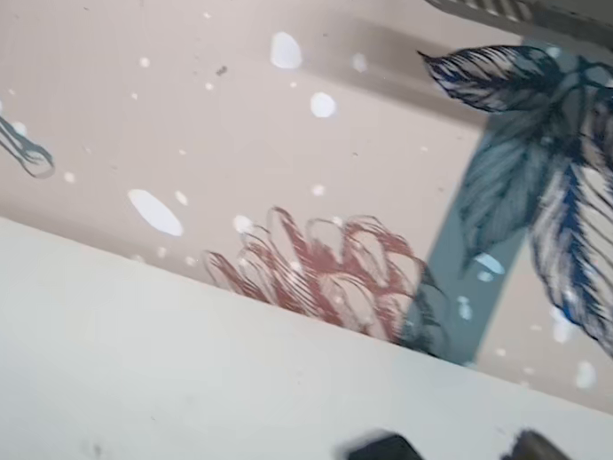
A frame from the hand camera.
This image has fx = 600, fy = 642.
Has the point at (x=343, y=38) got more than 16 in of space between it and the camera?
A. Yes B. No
A
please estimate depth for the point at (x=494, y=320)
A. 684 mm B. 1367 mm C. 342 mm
A
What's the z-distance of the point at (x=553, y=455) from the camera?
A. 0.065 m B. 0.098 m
B
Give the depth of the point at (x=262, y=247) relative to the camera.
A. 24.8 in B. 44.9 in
A
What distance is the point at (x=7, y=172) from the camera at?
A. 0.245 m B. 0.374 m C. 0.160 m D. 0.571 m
D
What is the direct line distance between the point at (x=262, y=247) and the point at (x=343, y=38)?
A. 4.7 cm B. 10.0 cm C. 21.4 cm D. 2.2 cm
C
